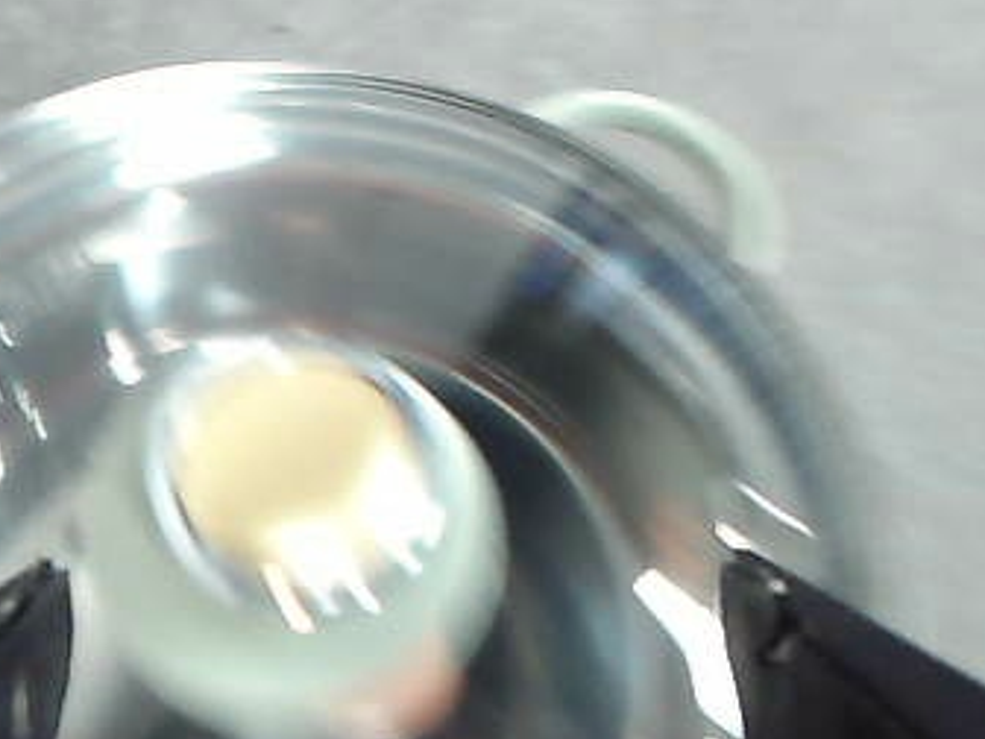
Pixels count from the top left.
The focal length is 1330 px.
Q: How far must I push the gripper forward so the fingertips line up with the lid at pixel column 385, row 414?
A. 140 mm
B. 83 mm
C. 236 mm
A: B. 83 mm
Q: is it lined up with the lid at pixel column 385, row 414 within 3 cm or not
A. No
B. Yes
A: B. Yes
